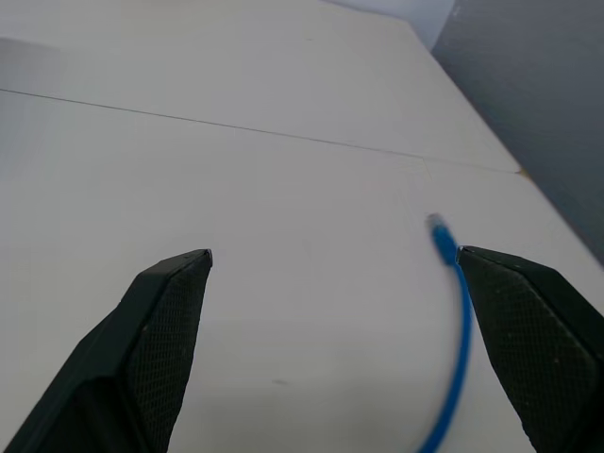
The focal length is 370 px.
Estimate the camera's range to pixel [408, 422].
around 164 millimetres
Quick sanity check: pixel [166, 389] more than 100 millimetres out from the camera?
no
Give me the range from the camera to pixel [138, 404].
around 61 millimetres
